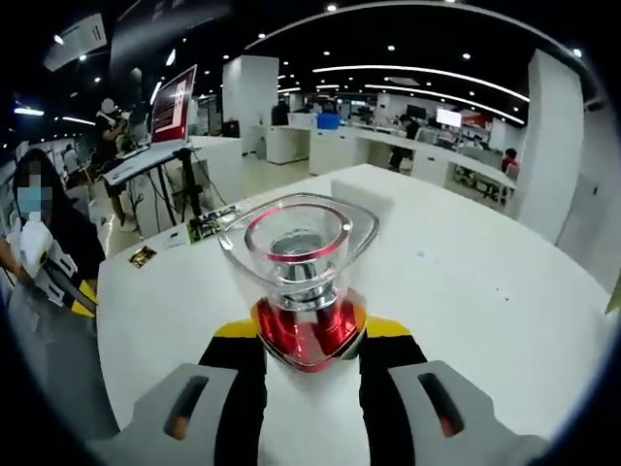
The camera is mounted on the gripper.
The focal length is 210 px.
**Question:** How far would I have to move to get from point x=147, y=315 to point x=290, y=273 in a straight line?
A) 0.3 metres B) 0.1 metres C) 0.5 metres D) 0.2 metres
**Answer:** A

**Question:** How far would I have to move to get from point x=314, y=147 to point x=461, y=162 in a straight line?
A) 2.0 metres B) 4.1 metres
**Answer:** A

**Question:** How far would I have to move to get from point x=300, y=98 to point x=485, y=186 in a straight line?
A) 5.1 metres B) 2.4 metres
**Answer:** A

